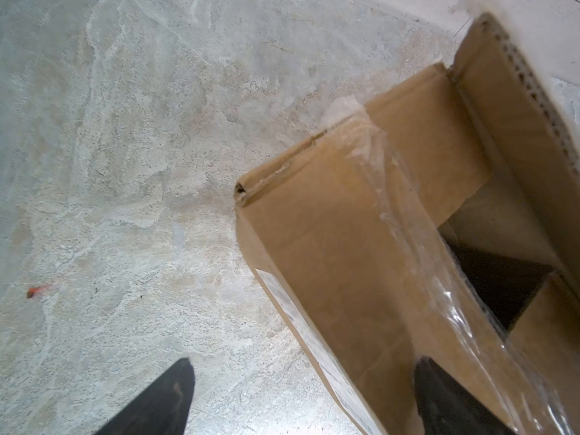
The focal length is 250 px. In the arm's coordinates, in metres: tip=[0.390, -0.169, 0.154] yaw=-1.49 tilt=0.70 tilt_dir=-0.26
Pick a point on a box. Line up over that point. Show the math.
Box: at (440, 192)
Going straight down, the gripper lands at: (257, 318)
Offset right in the picture: about 0.064 m
Offset up in the picture: about 0.069 m
Picture right, in the arm's axes = (cos(yaw), sin(yaw)) = (cos(-1.49), sin(-1.49)) = (0.081, -0.997)
Picture up, in the arm's axes = (-sin(yaw), cos(yaw)) = (0.997, 0.081)
Move = offset right * picture right + offset up * picture up = 0.064 * (0.081, -0.997) + 0.069 * (0.997, 0.081) = (0.074, -0.058) m
Goal = tip + move = (0.390, -0.169) + (0.074, -0.058) = (0.464, -0.227) m
Length of the move = sqrt(0.074^2 + (-0.058)^2) = 0.094 m
Lined up to begin with (within 0.02 m)? 0.094 >= 0.02, so no
